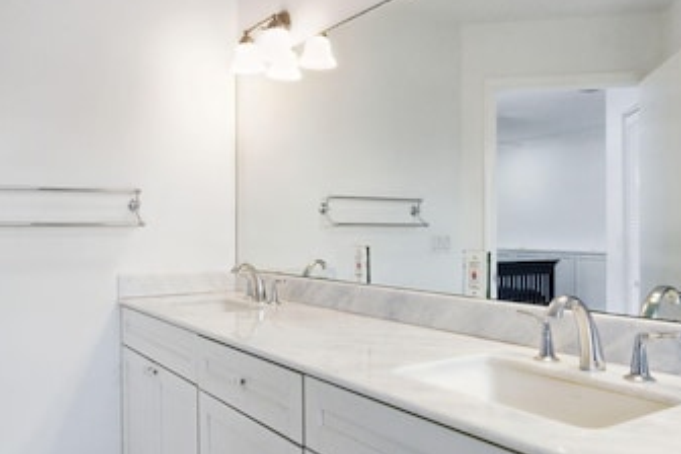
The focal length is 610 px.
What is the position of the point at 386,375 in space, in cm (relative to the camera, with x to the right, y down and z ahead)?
(9, 31, 129)

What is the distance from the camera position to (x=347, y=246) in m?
2.32

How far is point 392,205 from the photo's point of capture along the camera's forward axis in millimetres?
2133

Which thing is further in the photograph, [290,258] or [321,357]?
[290,258]

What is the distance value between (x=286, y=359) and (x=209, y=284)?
1410 millimetres

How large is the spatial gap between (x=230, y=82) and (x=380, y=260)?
1.24 meters

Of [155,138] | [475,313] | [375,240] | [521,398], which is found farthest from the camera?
[155,138]

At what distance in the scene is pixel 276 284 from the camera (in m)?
2.53

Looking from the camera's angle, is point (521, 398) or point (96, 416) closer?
point (521, 398)

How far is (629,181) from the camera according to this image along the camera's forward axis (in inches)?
59.2

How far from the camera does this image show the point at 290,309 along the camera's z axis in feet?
7.71

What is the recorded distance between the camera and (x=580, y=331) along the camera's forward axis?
136 cm

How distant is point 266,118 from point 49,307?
47.3 inches

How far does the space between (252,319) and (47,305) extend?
0.92 metres

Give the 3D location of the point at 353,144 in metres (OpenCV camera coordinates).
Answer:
(0.04, -0.31, 2.32)

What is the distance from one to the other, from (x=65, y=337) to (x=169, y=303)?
1.44ft

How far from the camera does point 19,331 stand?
2.30 meters

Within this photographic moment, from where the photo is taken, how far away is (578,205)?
1.62 meters

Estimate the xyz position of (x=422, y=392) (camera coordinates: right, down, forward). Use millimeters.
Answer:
(147, 304, 1154)

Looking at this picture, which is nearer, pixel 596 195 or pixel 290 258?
pixel 596 195

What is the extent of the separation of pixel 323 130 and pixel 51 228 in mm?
1156

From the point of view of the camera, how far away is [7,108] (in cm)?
226

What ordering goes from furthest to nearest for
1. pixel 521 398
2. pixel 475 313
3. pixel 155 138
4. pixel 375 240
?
pixel 155 138 → pixel 375 240 → pixel 475 313 → pixel 521 398
